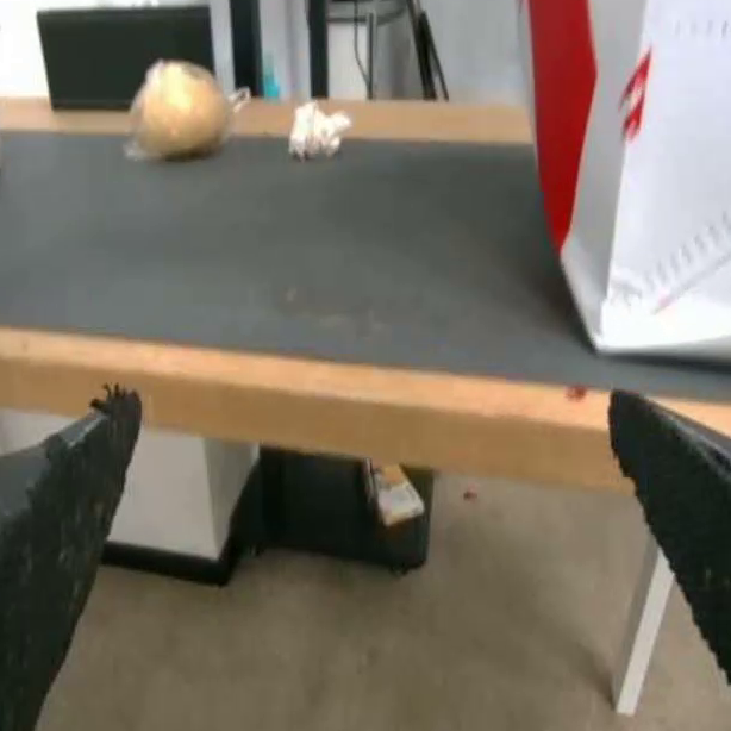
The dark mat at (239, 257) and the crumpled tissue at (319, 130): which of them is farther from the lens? Ranking the dark mat at (239, 257) and the crumpled tissue at (319, 130) by depth, the farther comes out as the crumpled tissue.
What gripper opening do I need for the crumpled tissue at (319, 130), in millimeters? Measured across, the crumpled tissue at (319, 130) comes to 48 millimeters.
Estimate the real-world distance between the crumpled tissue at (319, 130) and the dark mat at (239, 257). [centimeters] The straight-line distance between the crumpled tissue at (319, 130) and the dark mat at (239, 257) is 22.2 centimeters.
